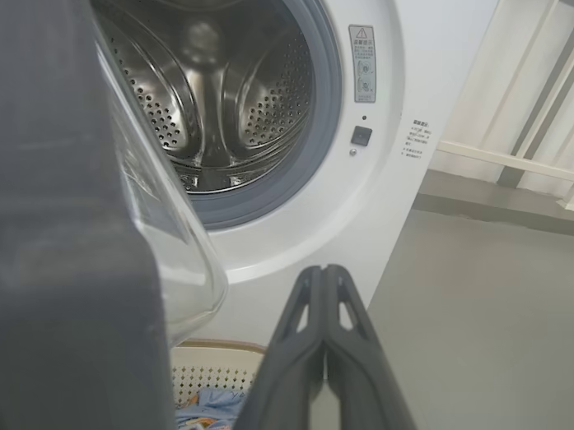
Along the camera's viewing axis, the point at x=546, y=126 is 52 in out.
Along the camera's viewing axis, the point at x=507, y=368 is 32 in out.
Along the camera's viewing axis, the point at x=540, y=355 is 34 in out.
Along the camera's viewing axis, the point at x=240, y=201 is 19 in out.
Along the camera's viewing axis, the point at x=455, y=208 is 55 in out.
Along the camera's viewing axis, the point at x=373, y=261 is 21 in out.
